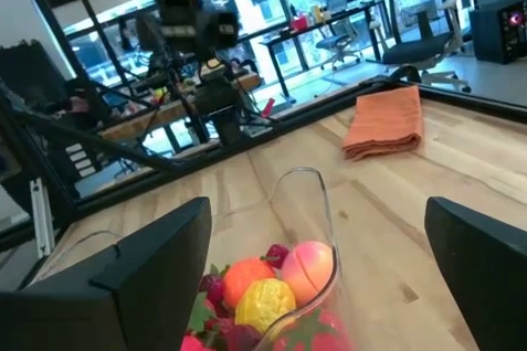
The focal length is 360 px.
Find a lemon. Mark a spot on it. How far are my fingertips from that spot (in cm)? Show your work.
Where the fingertips would meet: at (329, 212), depth ≈ 10.9 cm
Lemon: at (267, 301), depth ≈ 27.1 cm
Ahead = object depth − fingertip depth = 27.1 − 10.9 = 16.2 cm
Right of the fingertips ≈ -3.1 cm
Down from the fingertips ≈ 9.6 cm
Total distance = √(ahead² + right² + down²) = √(16.2² + (-3.1)² + 9.6²) = 19.1 cm
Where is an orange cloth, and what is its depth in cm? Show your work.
Location: (386, 131)
Opposite edges: (349, 129), (421, 115)
Size in the image = √((421 − 349)² + (129 − 115)²) = 73 px
Real size ≈ 12.2 cm
Distance = focal length × real size / size in the image = 360 × 12.2 / 73 = 60.2 cm
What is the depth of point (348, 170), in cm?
52.5
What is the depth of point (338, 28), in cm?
397.7
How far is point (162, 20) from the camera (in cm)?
55.5
